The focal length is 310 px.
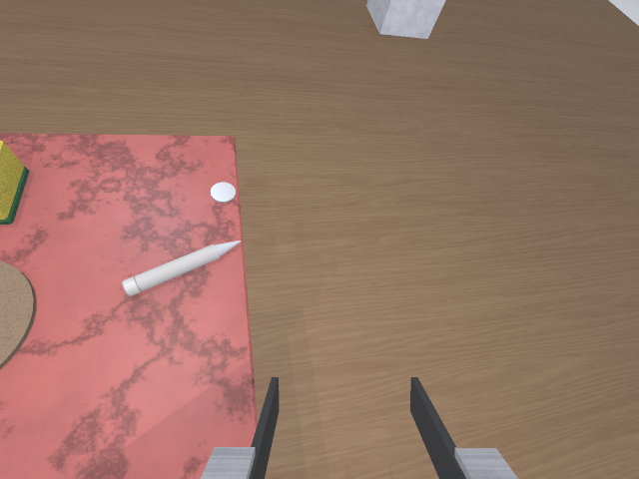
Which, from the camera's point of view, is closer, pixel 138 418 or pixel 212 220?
pixel 138 418

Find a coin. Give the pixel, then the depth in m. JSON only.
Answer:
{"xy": [223, 192], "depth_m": 0.304}

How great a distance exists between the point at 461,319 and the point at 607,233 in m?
1.08

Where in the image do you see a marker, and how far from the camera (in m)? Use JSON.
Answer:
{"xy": [175, 267], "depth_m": 0.248}

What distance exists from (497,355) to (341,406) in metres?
0.63

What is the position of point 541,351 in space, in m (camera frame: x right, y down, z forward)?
(0.864, 0.437, 1.208)

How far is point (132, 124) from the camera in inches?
54.45

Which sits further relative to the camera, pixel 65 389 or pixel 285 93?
pixel 285 93

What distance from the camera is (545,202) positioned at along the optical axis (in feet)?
5.40

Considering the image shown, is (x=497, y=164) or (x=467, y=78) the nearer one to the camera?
(x=497, y=164)

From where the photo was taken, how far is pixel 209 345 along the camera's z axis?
0.24m

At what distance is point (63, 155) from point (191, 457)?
11.33 inches

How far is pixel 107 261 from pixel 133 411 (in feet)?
0.38

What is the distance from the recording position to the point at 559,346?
1233 millimetres

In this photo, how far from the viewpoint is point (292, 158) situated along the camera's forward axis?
146.1cm

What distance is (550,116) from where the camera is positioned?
6.830 feet

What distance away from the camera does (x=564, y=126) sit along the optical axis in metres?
2.05

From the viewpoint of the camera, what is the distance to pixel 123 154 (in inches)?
12.08

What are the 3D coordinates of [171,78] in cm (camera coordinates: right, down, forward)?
(-75.2, -81.8, 157.5)
